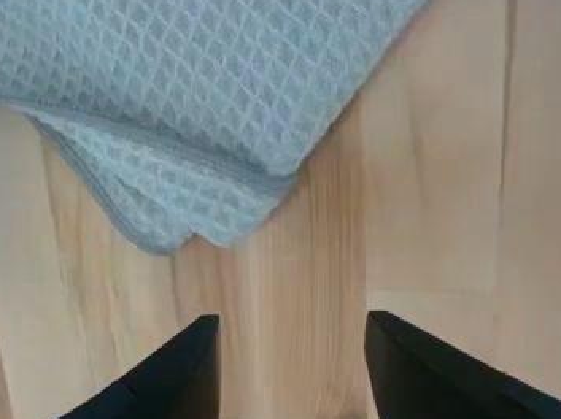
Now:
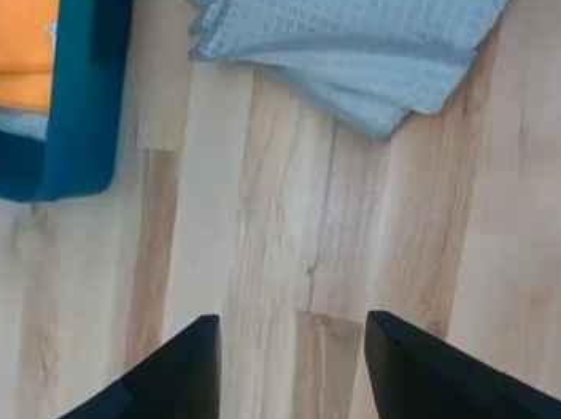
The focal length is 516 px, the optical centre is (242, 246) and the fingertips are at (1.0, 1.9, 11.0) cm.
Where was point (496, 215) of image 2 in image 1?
[401, 268]
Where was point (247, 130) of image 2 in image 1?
[49, 197]
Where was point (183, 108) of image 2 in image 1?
out of view
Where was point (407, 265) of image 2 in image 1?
[299, 347]
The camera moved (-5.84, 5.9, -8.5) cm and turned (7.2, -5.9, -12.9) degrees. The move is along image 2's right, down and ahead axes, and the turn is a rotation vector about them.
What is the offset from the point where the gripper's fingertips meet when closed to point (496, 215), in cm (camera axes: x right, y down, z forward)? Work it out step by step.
In image 1: (401, 268)
Lens distortion: small
Corrected for the turn = (401, 268) rotated by (-7.2, 5.9, 12.9) degrees = (447, 379)
Disparity in y = 379 − 215 = 164 px
Pixels from centre = 379 − 246 = 133 px
Depth = (focal length × move down − pixels from centre × move ahead) / disparity = (516 × 5.9 − 133 × (-8.5)) / 164 = (3044.4 − (-1130.5)) / 164 = 4174.9 / 164 = 25.5 cm
Right of the camera = (x − centre x) × depth / focal length = (496 − 242) × 25.5 / 516 = 12.6 cm
Down from the camera = (y − centre y) × depth / focal length = (215 − 246) × 25.5 / 516 = -1.5 cm
Offset = (right, down, depth) − fingertips = (12.6, -1.5, 25.5) − (1.0, 1.9, 11.0) = (11.6, -3.4, 14.5) cm
Between the fingers? no
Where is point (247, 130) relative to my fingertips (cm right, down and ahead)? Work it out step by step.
In image 1: (49, 197)
Lens distortion: small
Corrected for the turn = (49, 197) rotated by (-7.2, 5.9, 12.9) degrees = (116, 228)
Disparity in x = 116 − 247 = -131 px
Pixels from centre = 116 − 242 = -126 px
Depth = (focal length × move right − pixels from centre × move ahead) / disparity = (516 × (-5.84) − (-126) × (-8.5)) / (-131) = (-3013.44 − 1071) / (-131) = -4084.44 / (-131) = 31.2 cm
Right of the camera = (x − centre x) × depth / focal length = (247 − 242) × 31.2 / 516 = 0.3 cm
Down from the camera = (y − centre y) × depth / focal length = (130 − 246) × 31.2 / 516 = -7.0 cm
Offset = (right, down, depth) − fingertips = (0.3, -7.0, 31.2) − (1.0, 1.9, 11.0) = (-0.7, -8.9, 20.2) cm
Between the fingers? no
